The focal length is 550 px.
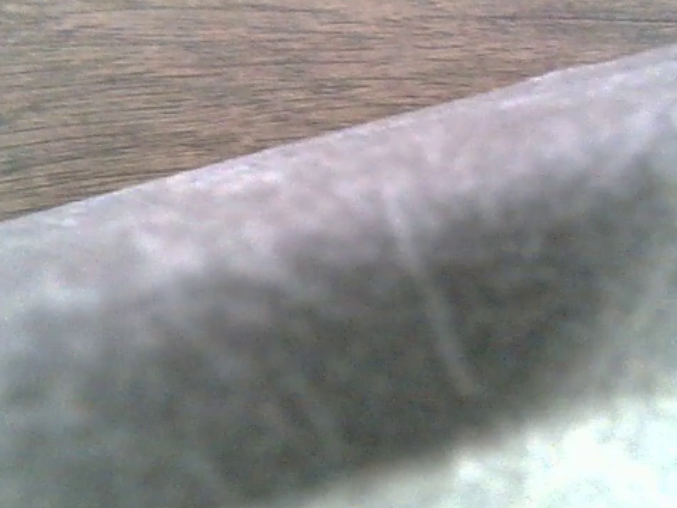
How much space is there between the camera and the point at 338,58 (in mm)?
103

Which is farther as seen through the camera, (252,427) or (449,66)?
(449,66)

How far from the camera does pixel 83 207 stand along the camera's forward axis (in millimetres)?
87

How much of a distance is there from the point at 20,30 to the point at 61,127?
17mm

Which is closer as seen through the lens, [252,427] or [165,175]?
[252,427]

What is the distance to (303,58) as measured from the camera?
10.1 cm

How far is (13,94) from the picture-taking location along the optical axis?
0.302 feet

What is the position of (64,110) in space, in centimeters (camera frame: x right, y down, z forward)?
(-4.6, -2.4, 9.4)

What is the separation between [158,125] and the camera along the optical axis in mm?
97

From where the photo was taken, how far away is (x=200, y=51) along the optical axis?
0.098 metres

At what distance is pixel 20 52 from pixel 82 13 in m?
0.012

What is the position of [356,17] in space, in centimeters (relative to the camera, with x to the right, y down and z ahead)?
(0.3, -4.4, 10.3)

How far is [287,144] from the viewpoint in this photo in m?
0.101

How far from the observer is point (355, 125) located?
10.3 cm

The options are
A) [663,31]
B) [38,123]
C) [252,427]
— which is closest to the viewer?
[252,427]

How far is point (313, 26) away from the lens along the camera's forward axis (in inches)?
3.99

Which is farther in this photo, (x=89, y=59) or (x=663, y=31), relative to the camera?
(x=663, y=31)

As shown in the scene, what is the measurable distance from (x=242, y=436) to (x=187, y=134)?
0.209ft

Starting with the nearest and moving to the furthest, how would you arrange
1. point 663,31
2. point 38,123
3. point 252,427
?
point 252,427
point 38,123
point 663,31

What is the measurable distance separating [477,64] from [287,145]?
0.138 ft

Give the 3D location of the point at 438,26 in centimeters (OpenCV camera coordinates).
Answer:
(1.9, -4.4, 10.6)

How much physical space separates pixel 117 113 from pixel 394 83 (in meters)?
0.050
